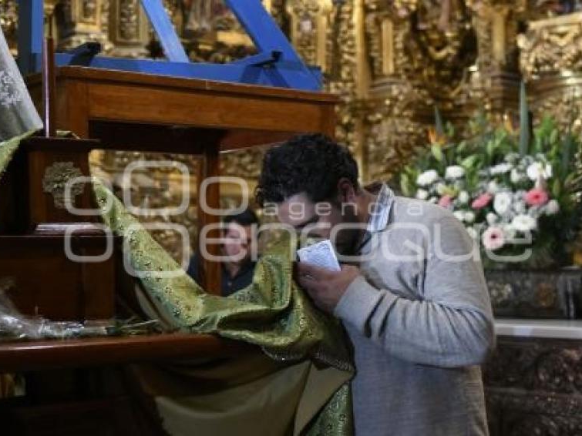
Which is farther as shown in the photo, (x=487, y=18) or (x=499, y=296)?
(x=487, y=18)

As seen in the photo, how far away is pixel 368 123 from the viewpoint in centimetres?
579

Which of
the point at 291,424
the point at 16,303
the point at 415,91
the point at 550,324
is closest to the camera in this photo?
the point at 16,303

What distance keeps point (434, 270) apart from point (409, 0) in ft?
14.3

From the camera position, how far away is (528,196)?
11.7 ft

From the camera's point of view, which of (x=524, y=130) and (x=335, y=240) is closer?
(x=335, y=240)

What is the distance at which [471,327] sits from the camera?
160cm

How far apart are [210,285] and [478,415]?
0.81 metres

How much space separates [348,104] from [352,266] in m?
4.10

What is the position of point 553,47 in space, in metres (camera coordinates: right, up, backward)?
(1.44, 0.93, -5.55)

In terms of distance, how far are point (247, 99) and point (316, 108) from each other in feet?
0.60

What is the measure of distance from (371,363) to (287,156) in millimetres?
370

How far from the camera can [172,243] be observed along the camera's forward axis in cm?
460

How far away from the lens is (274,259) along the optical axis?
1673 millimetres

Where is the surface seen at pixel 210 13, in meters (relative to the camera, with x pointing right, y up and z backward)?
(-0.41, 1.03, -5.11)

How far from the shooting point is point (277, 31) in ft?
7.36

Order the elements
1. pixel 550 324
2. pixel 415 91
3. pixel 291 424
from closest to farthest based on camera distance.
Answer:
pixel 291 424 → pixel 550 324 → pixel 415 91

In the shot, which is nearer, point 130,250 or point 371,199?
point 130,250

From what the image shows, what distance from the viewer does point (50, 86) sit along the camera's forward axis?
1535 millimetres

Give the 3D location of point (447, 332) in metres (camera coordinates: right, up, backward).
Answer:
(0.25, -0.18, -1.59)

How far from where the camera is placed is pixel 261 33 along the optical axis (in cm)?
223

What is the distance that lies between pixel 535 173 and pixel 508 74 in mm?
2524

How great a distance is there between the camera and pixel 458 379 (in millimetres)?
1715
